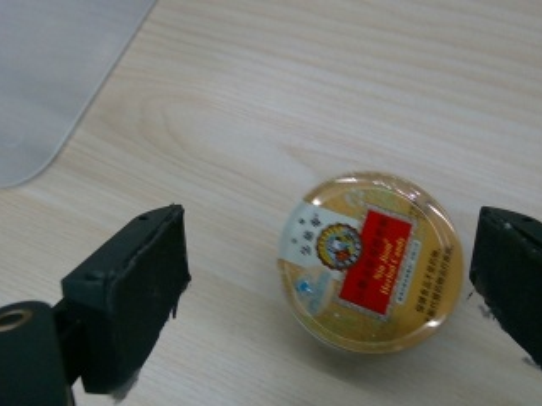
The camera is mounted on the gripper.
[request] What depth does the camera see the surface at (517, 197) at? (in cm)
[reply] 16.0
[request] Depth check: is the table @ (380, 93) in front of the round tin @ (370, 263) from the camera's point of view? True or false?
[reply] false
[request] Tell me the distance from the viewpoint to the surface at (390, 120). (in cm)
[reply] 18.0
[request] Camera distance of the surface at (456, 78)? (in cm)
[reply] 18.2
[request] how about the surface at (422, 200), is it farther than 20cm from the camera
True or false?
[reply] false
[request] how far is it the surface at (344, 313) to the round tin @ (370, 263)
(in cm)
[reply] 2.1
